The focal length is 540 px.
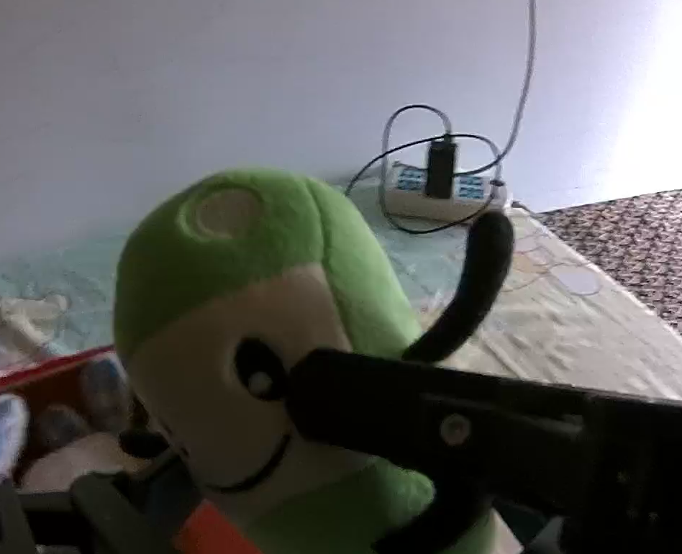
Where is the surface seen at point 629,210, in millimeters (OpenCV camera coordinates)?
(618, -153, 1035)

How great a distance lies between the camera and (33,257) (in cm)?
60.6

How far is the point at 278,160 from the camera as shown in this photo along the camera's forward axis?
715 millimetres

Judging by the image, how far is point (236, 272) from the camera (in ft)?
0.366

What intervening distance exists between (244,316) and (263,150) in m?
0.619

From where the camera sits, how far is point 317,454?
10.9 cm

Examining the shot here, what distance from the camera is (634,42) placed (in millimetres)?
868

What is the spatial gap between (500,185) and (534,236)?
87mm

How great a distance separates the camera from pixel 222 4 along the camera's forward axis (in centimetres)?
57.2

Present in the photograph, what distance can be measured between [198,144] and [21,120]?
228mm

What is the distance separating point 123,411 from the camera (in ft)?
0.872

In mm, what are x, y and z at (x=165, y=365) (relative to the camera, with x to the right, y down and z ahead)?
(-38, 19, 113)

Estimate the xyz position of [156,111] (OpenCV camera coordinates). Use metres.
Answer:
(-0.224, -0.203, 0.607)

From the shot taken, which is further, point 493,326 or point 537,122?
point 537,122

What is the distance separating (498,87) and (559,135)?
19.5 cm

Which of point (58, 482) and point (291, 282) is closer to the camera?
point (291, 282)

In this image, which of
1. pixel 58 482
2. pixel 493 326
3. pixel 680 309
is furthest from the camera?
pixel 680 309

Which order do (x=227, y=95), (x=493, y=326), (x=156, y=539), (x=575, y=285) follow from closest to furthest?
(x=156, y=539)
(x=493, y=326)
(x=575, y=285)
(x=227, y=95)

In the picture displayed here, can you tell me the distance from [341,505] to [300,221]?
0.205ft

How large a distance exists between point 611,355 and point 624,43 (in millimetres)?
713

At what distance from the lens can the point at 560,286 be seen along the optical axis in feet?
1.857

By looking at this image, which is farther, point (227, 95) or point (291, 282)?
point (227, 95)

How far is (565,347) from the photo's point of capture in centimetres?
48.0
